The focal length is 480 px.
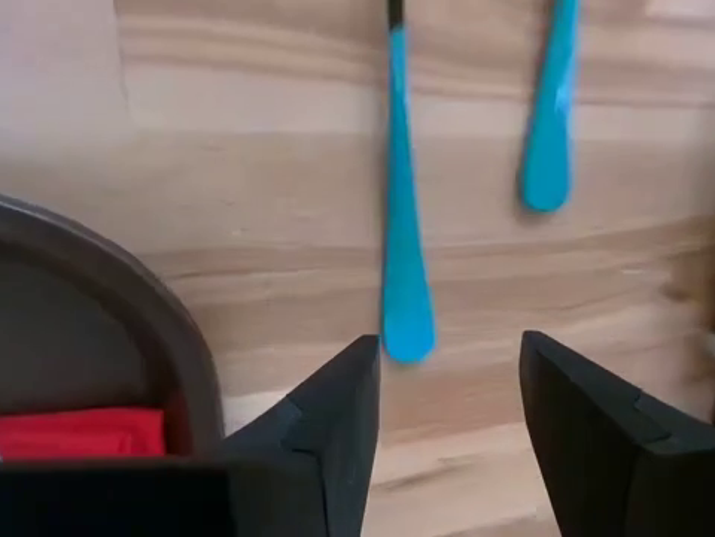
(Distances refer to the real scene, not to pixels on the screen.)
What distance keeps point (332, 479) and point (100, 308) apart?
0.362 ft

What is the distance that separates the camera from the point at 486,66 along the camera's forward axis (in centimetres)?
15.3

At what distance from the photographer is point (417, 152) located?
157 millimetres

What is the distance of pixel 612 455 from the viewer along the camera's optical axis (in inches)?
2.44

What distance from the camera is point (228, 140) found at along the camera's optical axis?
5.67 inches

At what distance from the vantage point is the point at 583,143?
171 mm

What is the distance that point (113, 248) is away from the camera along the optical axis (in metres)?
0.127

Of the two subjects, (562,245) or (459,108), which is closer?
(459,108)

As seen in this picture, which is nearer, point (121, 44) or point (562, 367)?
point (562, 367)

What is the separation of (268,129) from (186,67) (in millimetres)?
26

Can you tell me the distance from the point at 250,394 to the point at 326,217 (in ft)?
0.222

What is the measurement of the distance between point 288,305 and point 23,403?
8.1 centimetres

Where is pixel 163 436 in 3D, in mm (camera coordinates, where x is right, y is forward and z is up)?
(-60, 156, -52)

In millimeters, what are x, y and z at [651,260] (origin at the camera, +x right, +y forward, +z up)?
(125, 194, 4)

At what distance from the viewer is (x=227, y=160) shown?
0.146 metres

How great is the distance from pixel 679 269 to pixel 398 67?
0.153 m

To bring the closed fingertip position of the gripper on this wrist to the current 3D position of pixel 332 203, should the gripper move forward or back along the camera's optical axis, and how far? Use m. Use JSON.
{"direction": "forward", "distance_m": 0.049}

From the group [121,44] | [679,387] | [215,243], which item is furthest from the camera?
[679,387]

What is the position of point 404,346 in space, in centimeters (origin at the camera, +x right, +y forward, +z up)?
(1.8, 17.7, -2.9)

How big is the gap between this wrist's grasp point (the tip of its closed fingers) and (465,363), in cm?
8.5

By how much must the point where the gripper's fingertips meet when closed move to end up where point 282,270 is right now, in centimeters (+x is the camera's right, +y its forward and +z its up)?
(-4.5, 5.3, 1.8)

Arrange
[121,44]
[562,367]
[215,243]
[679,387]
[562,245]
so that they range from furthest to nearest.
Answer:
[679,387]
[562,245]
[215,243]
[121,44]
[562,367]

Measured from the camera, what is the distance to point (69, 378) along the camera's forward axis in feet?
0.495

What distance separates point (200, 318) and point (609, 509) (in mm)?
130

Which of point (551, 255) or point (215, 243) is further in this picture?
point (551, 255)

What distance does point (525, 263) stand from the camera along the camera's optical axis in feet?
0.590

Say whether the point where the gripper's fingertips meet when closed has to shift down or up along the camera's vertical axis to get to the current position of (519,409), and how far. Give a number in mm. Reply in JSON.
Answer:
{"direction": "down", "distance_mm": 41}
